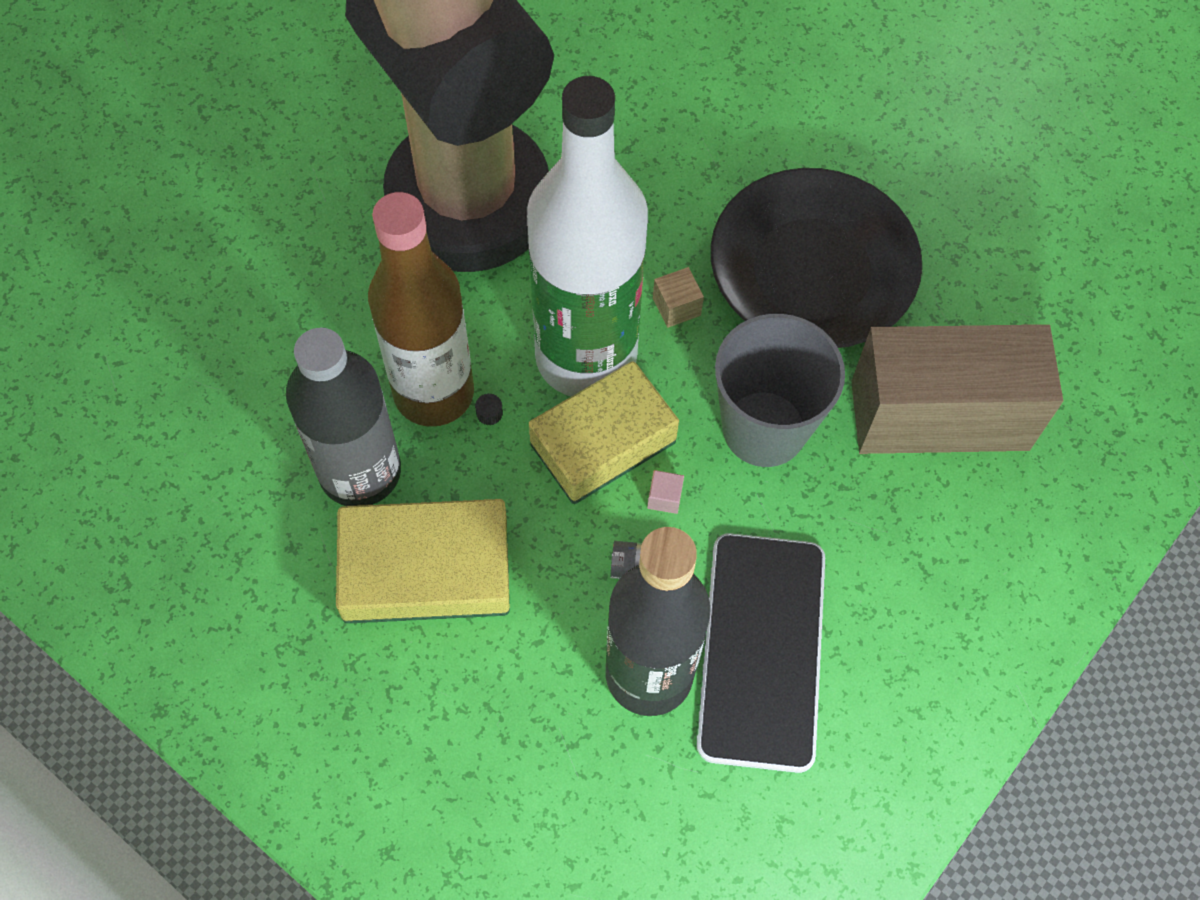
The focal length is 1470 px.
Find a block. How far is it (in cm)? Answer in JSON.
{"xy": [677, 297], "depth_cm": 108.1}
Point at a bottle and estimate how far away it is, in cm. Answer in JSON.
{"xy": [657, 626], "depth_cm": 83.2}
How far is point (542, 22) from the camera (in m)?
1.220
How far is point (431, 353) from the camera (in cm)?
96.6
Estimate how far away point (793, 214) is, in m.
1.138
